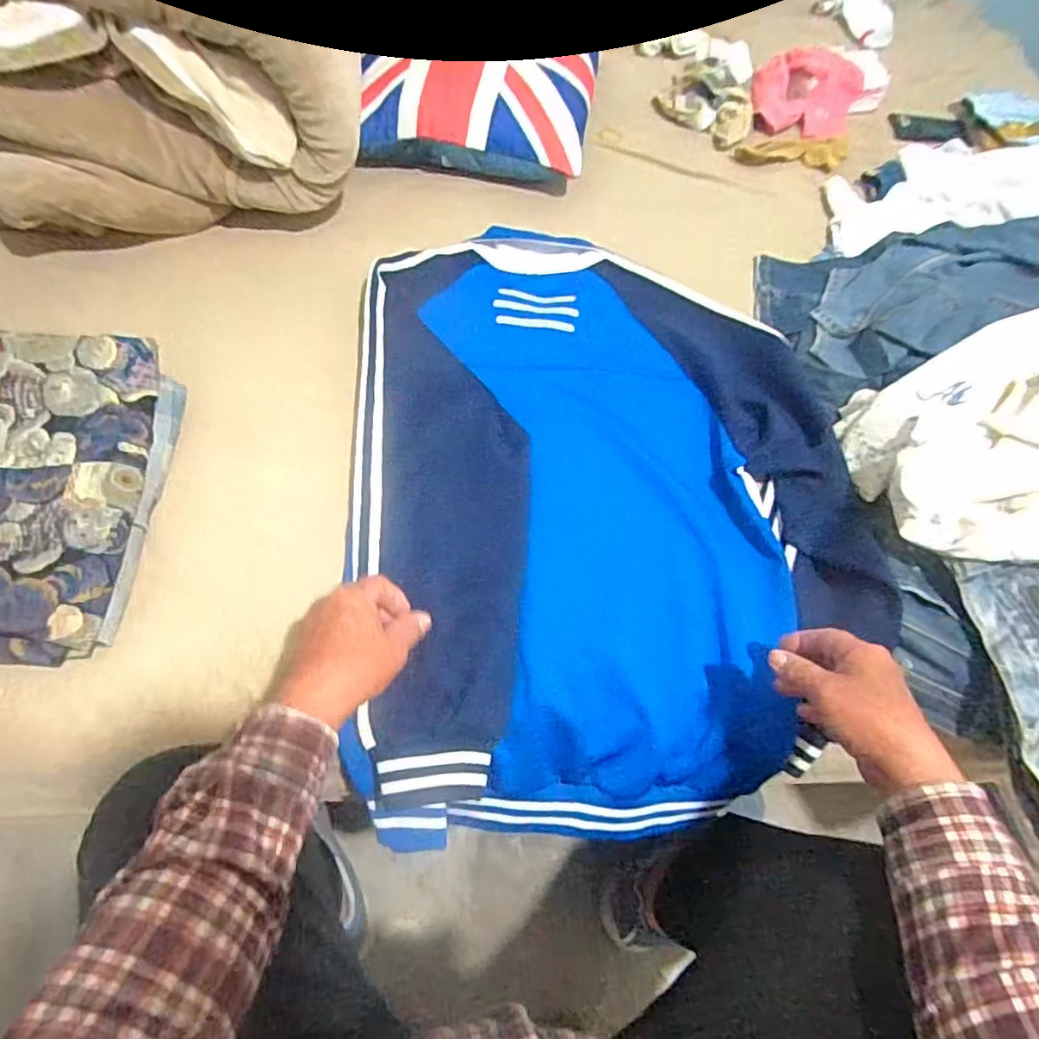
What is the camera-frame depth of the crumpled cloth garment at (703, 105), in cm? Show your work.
Opposite edges: (675, 76), (747, 137)
Physical size across the line of sight ≈ 15.4 cm
Apparent size = √((747 - 675)² + (137 - 76)²) = 94 px
Focal length ≈ 620 px
Distance from the camera = focal length × physical size / apparent size = 620 × 15.4 / 94 = 101.6 cm
